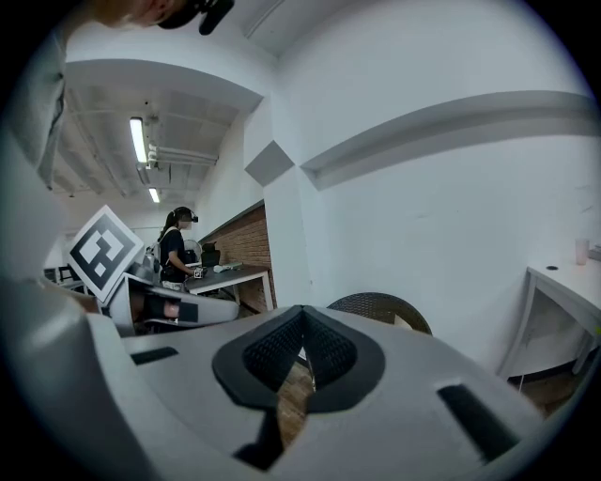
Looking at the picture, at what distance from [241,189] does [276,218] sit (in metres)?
0.873

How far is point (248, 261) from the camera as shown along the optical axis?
1.845 meters

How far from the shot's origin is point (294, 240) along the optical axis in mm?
892

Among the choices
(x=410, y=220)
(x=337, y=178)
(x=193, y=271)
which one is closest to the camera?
(x=410, y=220)

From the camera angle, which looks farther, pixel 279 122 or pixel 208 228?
pixel 208 228

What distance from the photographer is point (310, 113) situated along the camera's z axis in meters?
0.752

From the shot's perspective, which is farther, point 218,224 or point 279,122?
point 218,224

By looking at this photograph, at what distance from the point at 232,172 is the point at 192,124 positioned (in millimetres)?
1405

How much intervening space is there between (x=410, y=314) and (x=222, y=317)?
29.61 inches

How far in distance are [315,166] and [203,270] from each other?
1.401m

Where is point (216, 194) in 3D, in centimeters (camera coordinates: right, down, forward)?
(-160.2, -78.8, 235.6)

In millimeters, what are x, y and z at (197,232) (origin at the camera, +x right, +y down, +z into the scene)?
(-3749, -166, 4414)

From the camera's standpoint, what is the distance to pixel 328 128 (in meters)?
0.681

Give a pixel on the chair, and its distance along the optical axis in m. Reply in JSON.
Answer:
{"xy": [379, 309], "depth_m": 0.636}

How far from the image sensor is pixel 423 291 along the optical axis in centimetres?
54.7

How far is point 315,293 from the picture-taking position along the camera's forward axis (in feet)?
2.740

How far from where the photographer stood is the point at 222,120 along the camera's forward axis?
1786 millimetres

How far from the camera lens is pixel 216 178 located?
2.377 m
